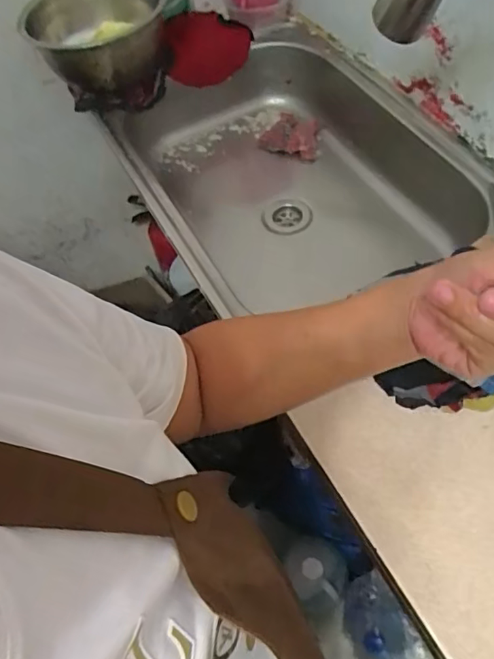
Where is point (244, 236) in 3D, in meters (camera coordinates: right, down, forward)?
(-0.003, -0.148, 0.846)

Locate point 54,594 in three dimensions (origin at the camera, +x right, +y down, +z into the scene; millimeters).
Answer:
(-68, 93, 190)

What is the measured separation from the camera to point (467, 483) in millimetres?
482

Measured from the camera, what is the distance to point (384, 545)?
461 mm

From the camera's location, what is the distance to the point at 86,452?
22.8 centimetres

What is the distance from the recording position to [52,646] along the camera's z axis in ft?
0.597

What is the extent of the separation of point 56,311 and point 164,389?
0.101 metres

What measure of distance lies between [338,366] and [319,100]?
647 mm

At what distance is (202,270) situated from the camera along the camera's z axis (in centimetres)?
62.3

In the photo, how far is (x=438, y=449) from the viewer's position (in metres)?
0.497

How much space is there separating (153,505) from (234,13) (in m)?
0.859

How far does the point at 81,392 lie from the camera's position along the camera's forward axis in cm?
23.9

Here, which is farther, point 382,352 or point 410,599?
point 410,599

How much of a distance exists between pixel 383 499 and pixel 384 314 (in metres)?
0.212

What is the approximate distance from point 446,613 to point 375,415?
0.176 meters

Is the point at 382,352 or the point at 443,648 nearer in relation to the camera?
the point at 382,352

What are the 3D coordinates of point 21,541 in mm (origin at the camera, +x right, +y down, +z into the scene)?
(-78, 74, 187)

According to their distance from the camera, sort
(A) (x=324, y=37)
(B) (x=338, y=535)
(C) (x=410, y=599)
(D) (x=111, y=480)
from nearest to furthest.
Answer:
(D) (x=111, y=480)
(C) (x=410, y=599)
(A) (x=324, y=37)
(B) (x=338, y=535)

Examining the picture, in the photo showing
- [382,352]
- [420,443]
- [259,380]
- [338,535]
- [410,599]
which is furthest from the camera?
[338,535]

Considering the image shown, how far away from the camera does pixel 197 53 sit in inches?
33.81

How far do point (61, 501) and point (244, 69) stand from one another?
839mm

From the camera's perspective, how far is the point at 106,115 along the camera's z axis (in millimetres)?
795

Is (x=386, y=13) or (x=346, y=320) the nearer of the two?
(x=346, y=320)
